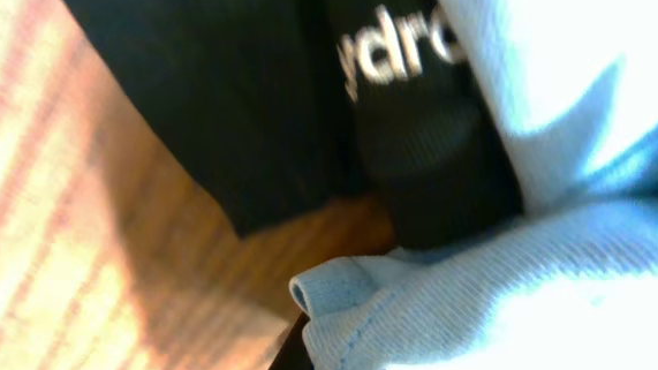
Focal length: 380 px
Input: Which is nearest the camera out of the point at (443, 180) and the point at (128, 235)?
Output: The point at (443, 180)
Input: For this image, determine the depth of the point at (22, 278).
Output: About 8.7 centimetres
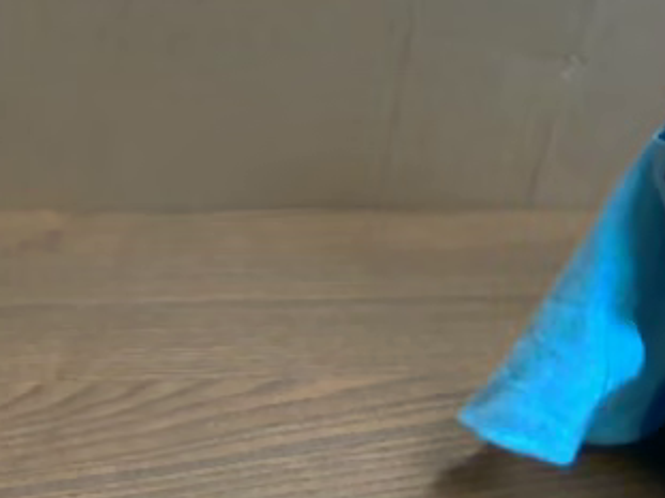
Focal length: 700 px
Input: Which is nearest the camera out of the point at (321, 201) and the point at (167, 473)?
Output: The point at (167, 473)
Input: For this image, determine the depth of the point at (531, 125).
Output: About 64.5 centimetres
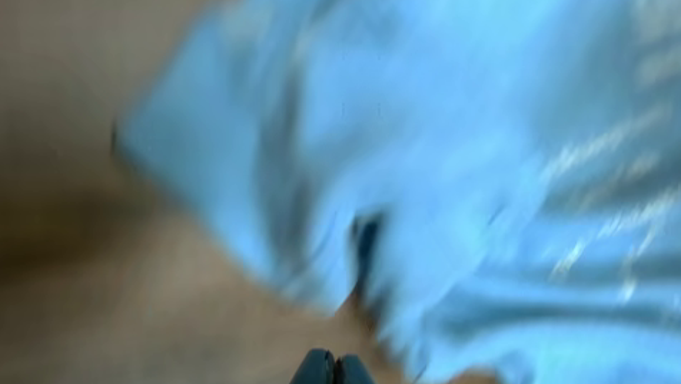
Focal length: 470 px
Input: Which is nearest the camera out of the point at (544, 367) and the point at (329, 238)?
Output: The point at (329, 238)
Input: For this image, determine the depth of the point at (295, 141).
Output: About 16.0 centimetres
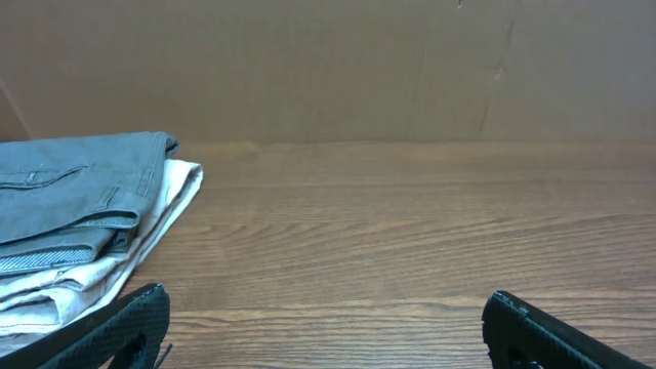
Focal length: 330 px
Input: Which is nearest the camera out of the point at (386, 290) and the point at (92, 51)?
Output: The point at (386, 290)
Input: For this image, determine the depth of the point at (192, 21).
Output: About 48.5 centimetres
